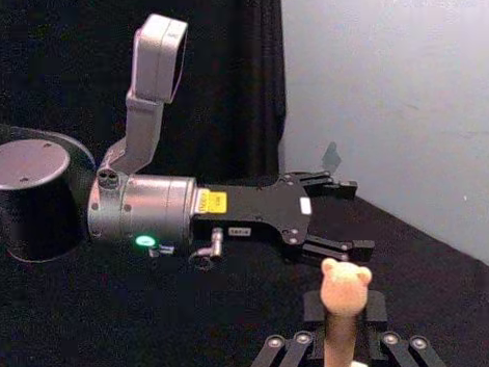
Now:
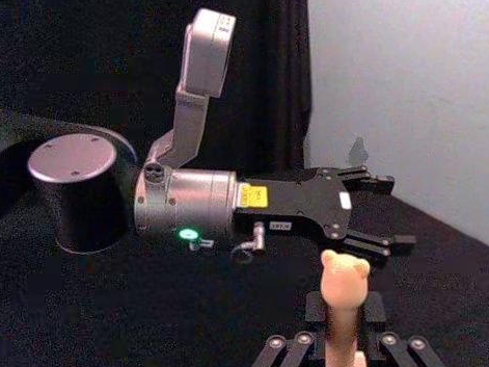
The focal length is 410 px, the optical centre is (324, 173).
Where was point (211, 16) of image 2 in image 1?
[161, 21]
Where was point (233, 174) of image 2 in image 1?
[191, 180]
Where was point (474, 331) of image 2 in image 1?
[437, 334]
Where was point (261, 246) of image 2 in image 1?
[218, 253]
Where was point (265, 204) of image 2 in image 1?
[224, 210]
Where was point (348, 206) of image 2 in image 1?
[308, 211]
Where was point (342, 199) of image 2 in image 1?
[302, 204]
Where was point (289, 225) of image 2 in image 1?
[248, 230]
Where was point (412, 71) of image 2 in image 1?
[382, 76]
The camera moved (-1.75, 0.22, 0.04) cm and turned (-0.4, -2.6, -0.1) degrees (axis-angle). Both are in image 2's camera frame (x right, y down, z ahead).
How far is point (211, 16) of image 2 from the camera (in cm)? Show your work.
Match in image 1: (161, 21)
Lens distortion: small
Without the rotation = (161, 21) rotated by (0.4, 2.6, 0.1) degrees = (182, 20)
Parallax in x = 182 − 211 = -29 px
Pixels from centre = 182 − 324 = -142 px
Depth = (focal length × move right − pixels from centre × move ahead) ÷ parallax = (410 × (-1.75) − (-142) × 0.04) ÷ (-29) = (-717.5 − (-5.68)) ÷ (-29) = -711.82 ÷ (-29) = 24.5 cm
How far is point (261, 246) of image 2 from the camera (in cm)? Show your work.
Match in image 1: (218, 253)
Lens distortion: small
Without the rotation = (218, 253) rotated by (0.4, 2.6, 0.1) degrees = (238, 249)
Parallax in x = 238 − 261 = -23 px
Pixels from centre = 238 − 324 = -86 px
Depth = (focal length × move right − pixels from centre × move ahead) ÷ parallax = (410 × (-1.75) − (-86) × 0.04) ÷ (-23) = (-717.5 − (-3.44)) ÷ (-23) = -714.06 ÷ (-23) = 31.0 cm
